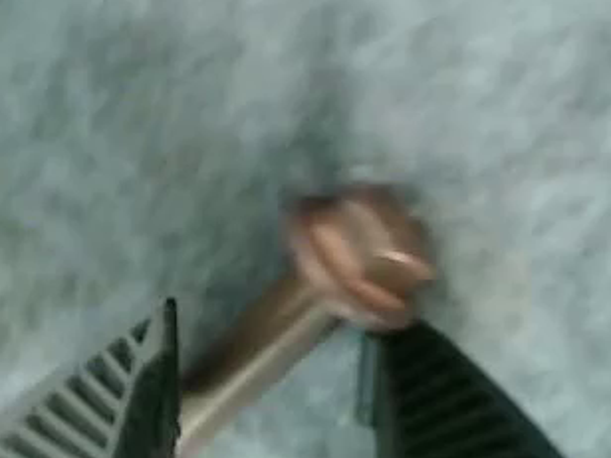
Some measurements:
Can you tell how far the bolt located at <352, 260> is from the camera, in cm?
10.8
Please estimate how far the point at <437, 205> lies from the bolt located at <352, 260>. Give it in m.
0.015
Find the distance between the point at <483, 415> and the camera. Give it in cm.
10.0
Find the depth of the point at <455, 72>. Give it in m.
0.108
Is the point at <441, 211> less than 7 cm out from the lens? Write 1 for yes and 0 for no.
0
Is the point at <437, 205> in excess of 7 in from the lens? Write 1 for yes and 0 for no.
0
